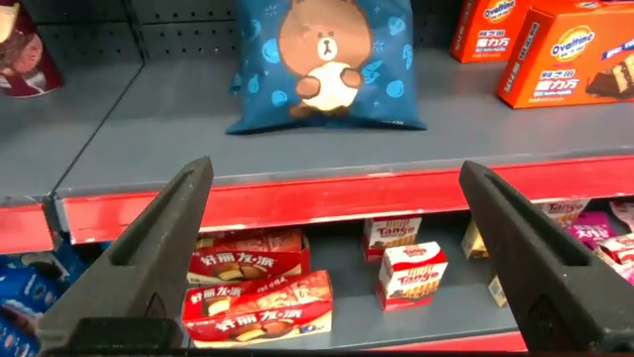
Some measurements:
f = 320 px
Question: Can you tell how far the blue bag at pixel x=325, y=59 is from the camera?
A. 20cm
B. 29cm
Answer: B

Question: delta depth pixel x=442, y=96 vs pixel x=548, y=25?
A. 2cm
B. 9cm
C. 4cm
D. 6cm
Answer: B

Question: What depth does the camera see pixel x=601, y=123 at?
A. 74cm
B. 159cm
C. 35cm
Answer: C

Question: Work out whether pixel x=490, y=307 or pixel x=127, y=278 is the more distant one.
A. pixel x=490, y=307
B. pixel x=127, y=278
Answer: A

Question: Compute the norm of the vector from the blue bag at pixel x=325, y=59 to pixel x=548, y=25.
A. 39cm
B. 14cm
C. 23cm
Answer: C

Question: Depth check: which is nearer the camera, pixel x=284, y=129 or pixel x=316, y=269?
A. pixel x=284, y=129
B. pixel x=316, y=269
Answer: A

